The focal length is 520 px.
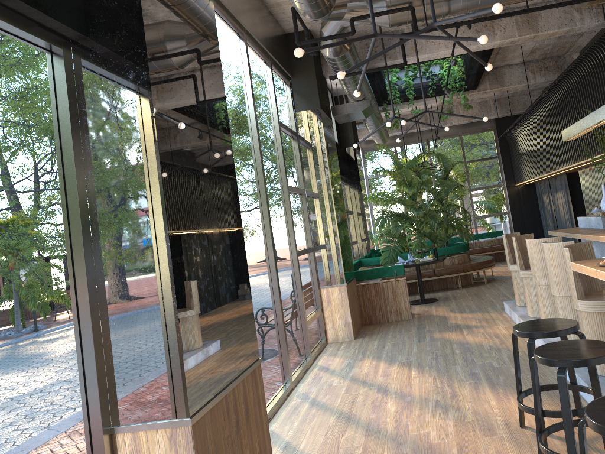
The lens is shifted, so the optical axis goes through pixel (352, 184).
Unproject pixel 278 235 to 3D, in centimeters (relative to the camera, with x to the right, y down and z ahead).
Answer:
(-83, 57, 589)

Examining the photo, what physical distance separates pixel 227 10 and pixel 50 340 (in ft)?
12.3

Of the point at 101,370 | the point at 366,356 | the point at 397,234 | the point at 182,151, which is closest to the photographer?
the point at 101,370

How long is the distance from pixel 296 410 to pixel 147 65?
11.1 ft

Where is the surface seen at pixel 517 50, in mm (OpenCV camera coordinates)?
(3189, -2605, 10167)

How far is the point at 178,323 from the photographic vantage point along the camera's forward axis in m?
2.39

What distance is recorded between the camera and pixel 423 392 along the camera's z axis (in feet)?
15.1

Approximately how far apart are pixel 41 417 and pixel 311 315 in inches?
186

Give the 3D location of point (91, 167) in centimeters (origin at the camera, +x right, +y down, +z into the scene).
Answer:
(-124, -8, 249)

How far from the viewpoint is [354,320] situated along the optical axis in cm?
747

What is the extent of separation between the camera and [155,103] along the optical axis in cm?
250

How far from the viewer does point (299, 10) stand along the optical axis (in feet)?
15.9

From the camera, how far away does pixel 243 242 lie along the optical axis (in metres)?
3.41

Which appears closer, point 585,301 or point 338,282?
point 585,301

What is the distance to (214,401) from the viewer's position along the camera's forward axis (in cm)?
260

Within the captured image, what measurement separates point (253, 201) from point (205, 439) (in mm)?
2928

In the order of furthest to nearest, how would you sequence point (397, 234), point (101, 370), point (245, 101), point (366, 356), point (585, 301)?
point (397, 234)
point (366, 356)
point (245, 101)
point (585, 301)
point (101, 370)

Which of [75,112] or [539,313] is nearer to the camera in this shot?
[75,112]

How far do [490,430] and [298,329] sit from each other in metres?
2.95

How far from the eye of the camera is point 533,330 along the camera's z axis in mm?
3357

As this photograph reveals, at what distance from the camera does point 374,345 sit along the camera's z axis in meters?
6.70

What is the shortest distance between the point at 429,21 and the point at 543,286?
440cm

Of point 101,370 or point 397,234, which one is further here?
point 397,234
